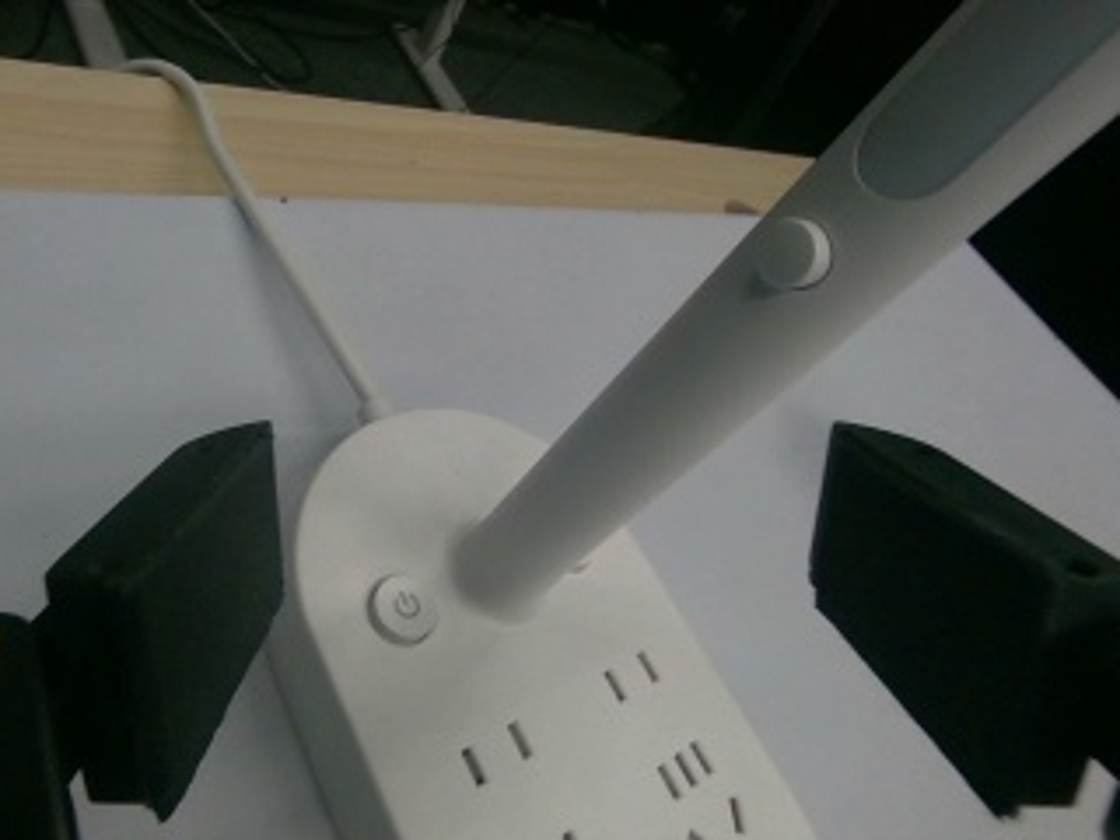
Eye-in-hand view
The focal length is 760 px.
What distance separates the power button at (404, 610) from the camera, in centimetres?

That's 16.8cm.

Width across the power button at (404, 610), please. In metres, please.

0.014m or so.

